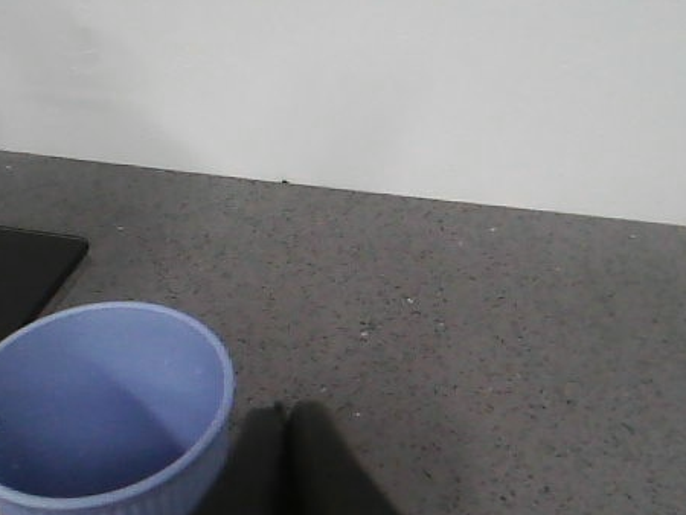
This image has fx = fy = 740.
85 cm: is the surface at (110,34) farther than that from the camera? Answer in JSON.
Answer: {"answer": false}
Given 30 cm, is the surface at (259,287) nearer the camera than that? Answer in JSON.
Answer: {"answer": false}
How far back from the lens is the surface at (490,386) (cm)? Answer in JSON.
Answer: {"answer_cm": 37.8}
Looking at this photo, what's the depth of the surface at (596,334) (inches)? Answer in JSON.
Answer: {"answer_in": 16.2}
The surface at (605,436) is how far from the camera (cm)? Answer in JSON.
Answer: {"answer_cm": 35.4}
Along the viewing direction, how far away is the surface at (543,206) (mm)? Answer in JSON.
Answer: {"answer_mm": 504}
